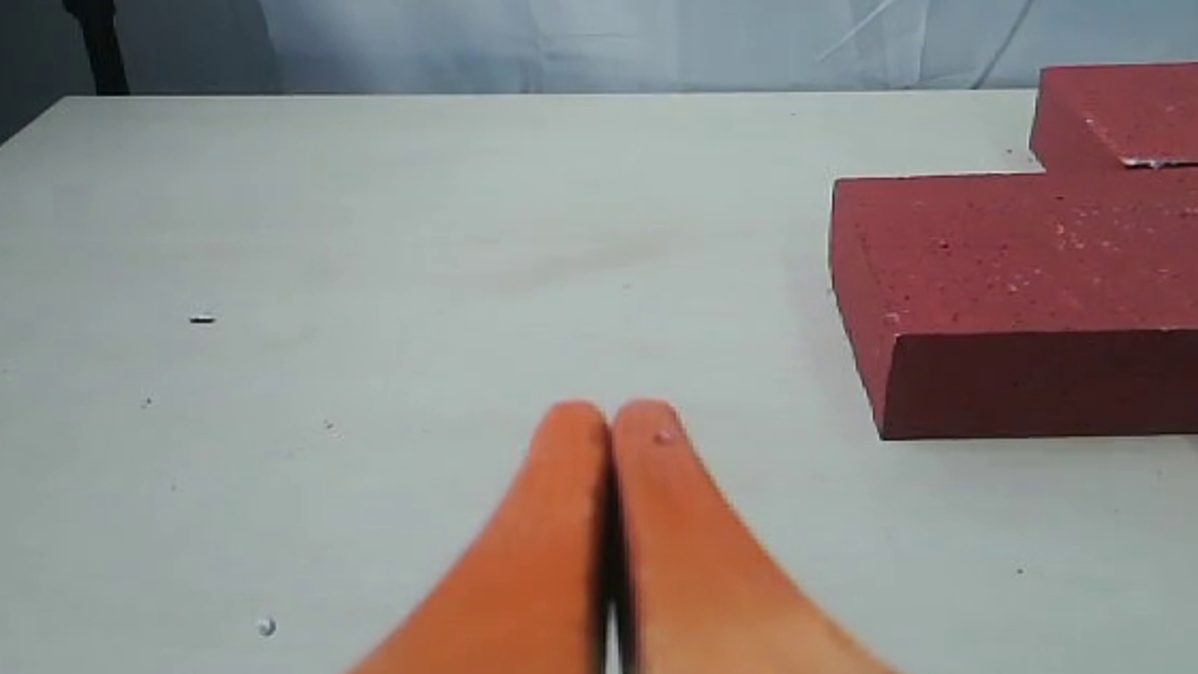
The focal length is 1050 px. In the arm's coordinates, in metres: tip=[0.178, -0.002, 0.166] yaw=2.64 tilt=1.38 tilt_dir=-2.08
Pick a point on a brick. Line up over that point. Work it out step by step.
Brick: at (1053, 304)
Spot straight below the gripper: below the picture
Error right in the picture: about 0.163 m
Error up in the picture: about 0.222 m
Picture right, in the arm's axes = (cos(yaw), sin(yaw)) = (cos(2.64), sin(2.64)) = (-0.877, 0.481)
Picture up, in the arm's axes = (-sin(yaw), cos(yaw)) = (-0.481, -0.877)
Move = error right * picture right + error up * picture up = 0.163 * (-0.877, 0.481) + 0.222 * (-0.481, -0.877) = (-0.250, -0.116) m
Goal = tip + move = (0.178, -0.002) + (-0.250, -0.116) = (-0.072, -0.118) m
Length of the move = sqrt((-0.250)^2 + (-0.116)^2) = 0.276 m
Lined up already (within 0.02 m)? 0.276 >= 0.02, so no
